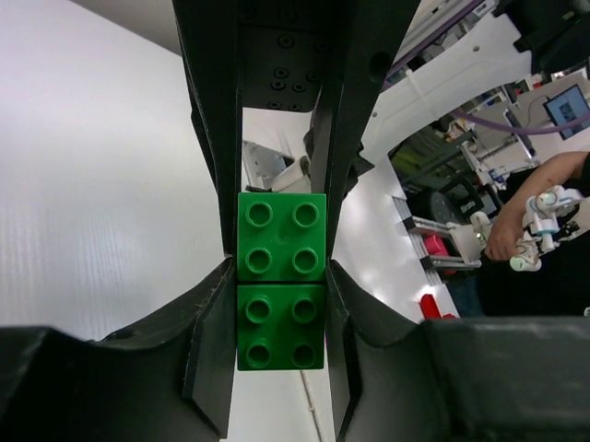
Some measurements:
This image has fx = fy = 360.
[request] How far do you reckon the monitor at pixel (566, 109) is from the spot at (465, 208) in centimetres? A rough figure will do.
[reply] 154
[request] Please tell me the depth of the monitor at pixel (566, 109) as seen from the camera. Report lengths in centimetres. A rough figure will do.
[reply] 243
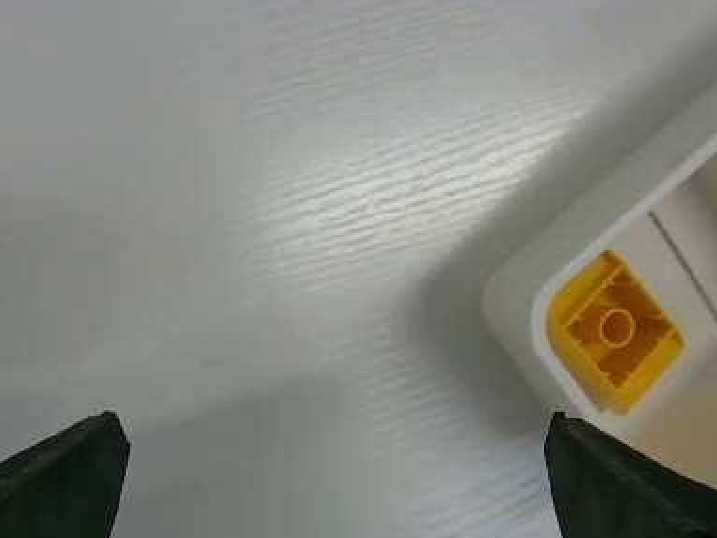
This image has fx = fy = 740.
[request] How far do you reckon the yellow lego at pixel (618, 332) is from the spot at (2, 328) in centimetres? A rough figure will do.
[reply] 20
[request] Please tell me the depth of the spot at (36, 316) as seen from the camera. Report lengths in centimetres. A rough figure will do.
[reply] 22
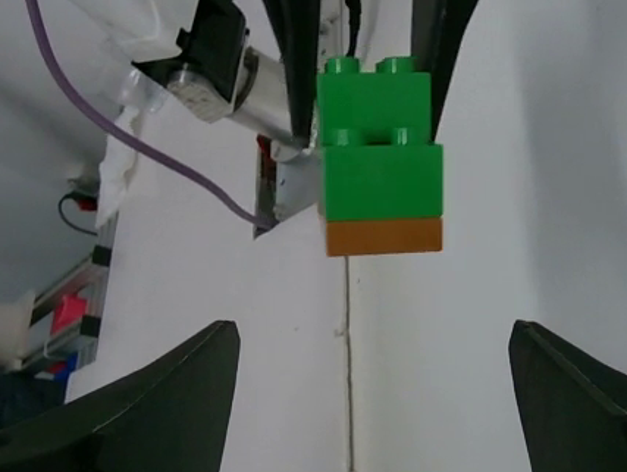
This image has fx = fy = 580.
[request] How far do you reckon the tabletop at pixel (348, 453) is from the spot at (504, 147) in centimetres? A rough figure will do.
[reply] 23
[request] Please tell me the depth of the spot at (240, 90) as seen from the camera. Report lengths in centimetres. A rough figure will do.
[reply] 50
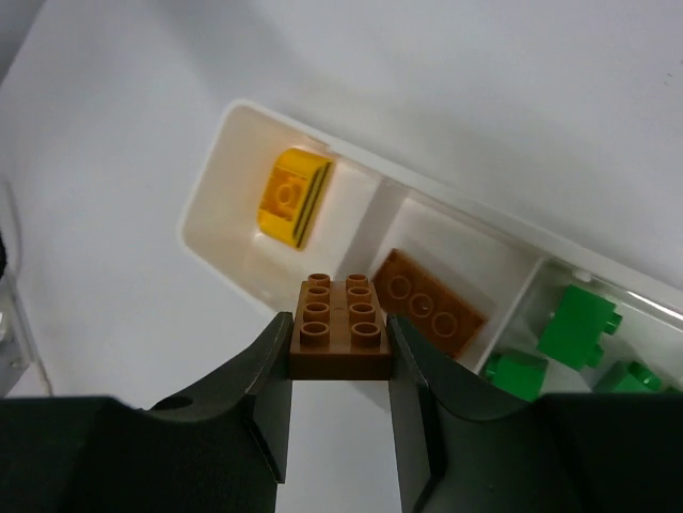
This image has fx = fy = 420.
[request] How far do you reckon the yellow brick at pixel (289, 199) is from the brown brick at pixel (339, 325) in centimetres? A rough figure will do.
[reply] 14
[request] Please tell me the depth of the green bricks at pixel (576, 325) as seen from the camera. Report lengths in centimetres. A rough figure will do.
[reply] 17
